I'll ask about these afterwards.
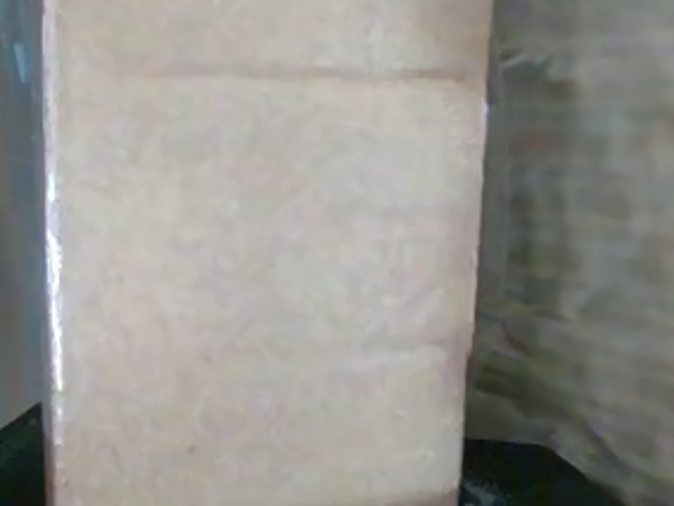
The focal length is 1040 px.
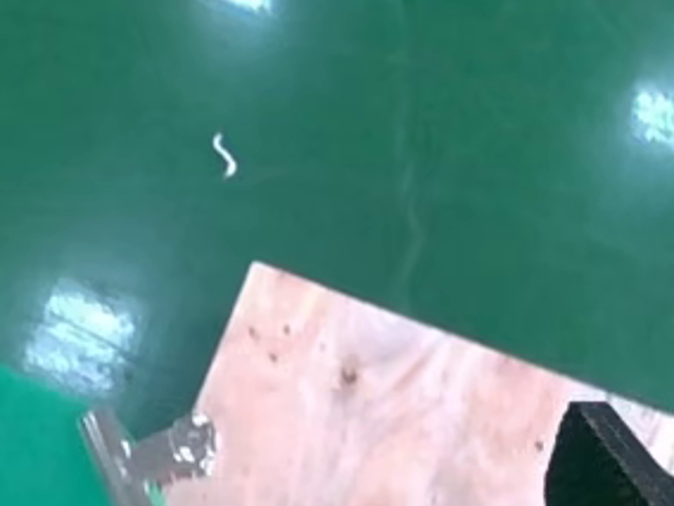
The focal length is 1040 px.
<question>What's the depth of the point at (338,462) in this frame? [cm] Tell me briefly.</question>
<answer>Maybe 55.7 cm.</answer>
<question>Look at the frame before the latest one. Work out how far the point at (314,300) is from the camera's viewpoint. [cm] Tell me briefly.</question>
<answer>Somewhere near 12.3 cm.</answer>
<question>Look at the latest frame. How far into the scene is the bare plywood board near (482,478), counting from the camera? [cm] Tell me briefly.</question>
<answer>Somewhere near 56.9 cm.</answer>
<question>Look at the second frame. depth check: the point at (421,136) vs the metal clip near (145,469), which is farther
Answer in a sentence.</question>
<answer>The point at (421,136) is further.</answer>
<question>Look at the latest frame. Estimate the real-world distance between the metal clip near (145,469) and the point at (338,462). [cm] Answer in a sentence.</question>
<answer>I'd say 10.8 cm.</answer>
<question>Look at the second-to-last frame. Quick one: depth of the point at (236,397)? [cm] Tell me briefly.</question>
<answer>12.1 cm.</answer>
